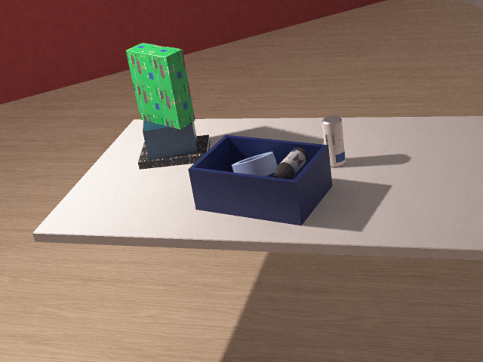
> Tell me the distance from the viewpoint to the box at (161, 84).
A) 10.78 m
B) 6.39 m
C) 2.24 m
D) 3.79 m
C
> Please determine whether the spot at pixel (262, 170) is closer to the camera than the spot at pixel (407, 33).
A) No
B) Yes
B
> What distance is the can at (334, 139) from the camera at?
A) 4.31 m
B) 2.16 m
B
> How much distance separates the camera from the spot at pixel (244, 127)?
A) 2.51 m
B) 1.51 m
A
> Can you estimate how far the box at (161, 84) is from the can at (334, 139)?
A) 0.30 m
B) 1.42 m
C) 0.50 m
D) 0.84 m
C
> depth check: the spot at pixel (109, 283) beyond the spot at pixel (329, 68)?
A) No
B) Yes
A
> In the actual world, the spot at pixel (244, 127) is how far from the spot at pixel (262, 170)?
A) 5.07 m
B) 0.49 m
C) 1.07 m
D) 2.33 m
B
